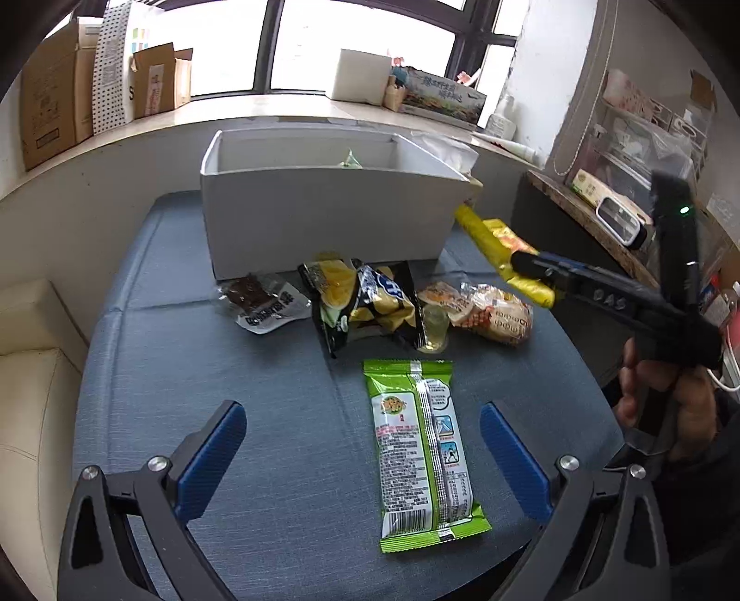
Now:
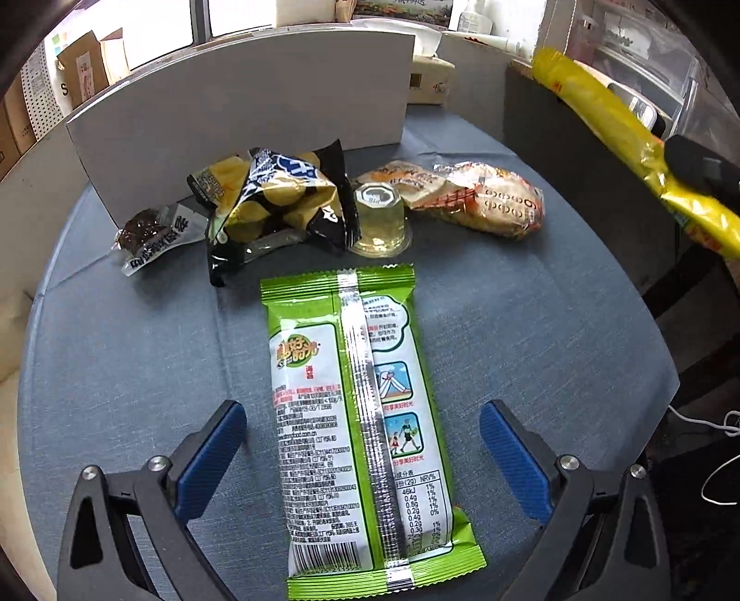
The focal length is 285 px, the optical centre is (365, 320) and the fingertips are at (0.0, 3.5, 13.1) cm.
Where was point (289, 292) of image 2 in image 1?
[381, 369]
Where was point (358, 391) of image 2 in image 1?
[427, 429]
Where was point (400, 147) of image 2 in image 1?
[438, 263]
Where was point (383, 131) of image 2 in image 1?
[428, 250]
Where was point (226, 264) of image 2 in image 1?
[341, 344]
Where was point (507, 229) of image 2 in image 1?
[506, 339]
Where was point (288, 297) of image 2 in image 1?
[381, 372]
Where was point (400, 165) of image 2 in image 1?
[444, 287]
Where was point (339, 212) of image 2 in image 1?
[414, 324]
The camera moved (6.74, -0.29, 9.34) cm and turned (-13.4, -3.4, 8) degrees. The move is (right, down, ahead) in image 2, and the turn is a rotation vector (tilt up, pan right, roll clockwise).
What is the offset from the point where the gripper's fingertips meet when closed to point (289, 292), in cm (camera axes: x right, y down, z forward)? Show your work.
Match in image 1: (381, 369)
Lens distortion: small
Corrected for the turn = (381, 369) rotated by (13.4, 3.4, -8) degrees = (400, 298)
Disparity in x = 400 - 289 = 111 px
Pixels from centre = 400 - 365 = 35 px
Depth = (focal length · move right - pixels from centre · move ahead) / disparity = (285 · 6.74 - 35 · 9.34) / 111 = (1920.9 - 326.9) / 111 = 1594 / 111 = 14.4 cm
Right of the camera = (x - centre x) · depth / focal length = (289 - 365) · 14.4 / 285 = -3.8 cm
Down from the camera = (y - centre y) · depth / focal length = (292 - 320) · 14.4 / 285 = -1.4 cm
From the fingertips = (right, down, depth) - fingertips = (-3.8, -1.4, 14.4) - (0.0, 3.5, 13.1) = (-3.8, -4.9, 1.3) cm
Between the fingers? no
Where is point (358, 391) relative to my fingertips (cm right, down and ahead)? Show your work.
Match in image 1: (427, 429)
Lens distortion: too large to triangulate
Depth ≈ 11.0 cm
Right of the camera = (x - centre x) · depth / focal length = (358 - 365) · 11.0 / 285 = -0.3 cm
Down from the camera = (y - centre y) · depth / focal length = (391 - 320) · 11.0 / 285 = 2.7 cm
From the fingertips = (right, down, depth) - fingertips = (-0.3, 2.7, 11.0) - (0.0, 3.5, 13.1) = (-0.3, -0.8, -2.1) cm
Between the fingers? maybe
